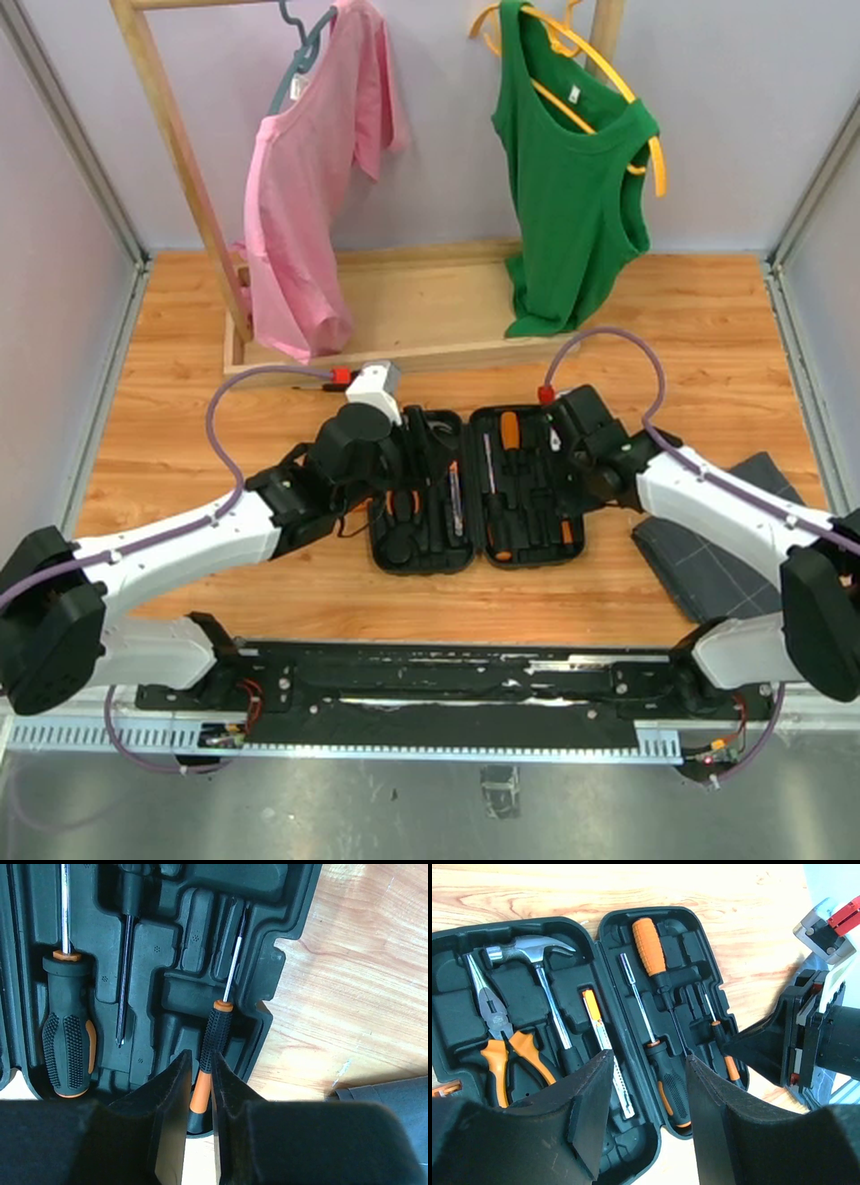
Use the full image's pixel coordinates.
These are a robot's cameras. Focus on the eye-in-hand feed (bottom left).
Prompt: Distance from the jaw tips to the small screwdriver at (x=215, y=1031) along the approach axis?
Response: 0.014 m.

